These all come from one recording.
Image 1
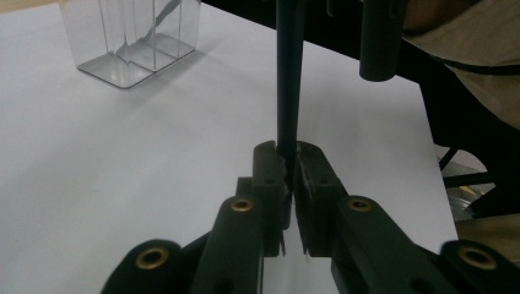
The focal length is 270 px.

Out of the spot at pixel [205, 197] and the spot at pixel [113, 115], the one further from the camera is the spot at pixel [113, 115].
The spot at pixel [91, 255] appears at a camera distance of 14.2 centimeters.
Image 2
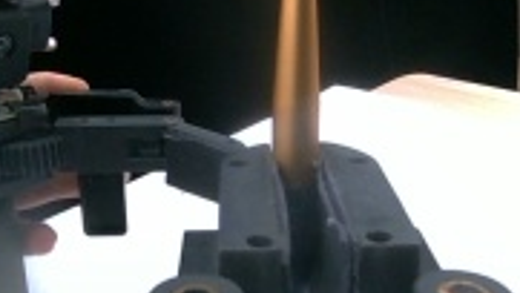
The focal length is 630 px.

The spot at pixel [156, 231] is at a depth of 47.2 centimeters.
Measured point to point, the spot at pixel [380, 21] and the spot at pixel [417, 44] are 11.7 centimeters apart.
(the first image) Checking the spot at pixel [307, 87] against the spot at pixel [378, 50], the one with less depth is the spot at pixel [378, 50].
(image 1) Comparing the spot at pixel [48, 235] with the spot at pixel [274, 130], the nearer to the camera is the spot at pixel [48, 235].
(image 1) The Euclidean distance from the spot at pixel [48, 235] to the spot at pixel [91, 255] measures 2.6 centimeters.
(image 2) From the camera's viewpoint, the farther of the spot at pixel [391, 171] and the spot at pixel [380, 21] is the spot at pixel [380, 21].
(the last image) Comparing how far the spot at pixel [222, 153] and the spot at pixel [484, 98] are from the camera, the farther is the spot at pixel [484, 98].
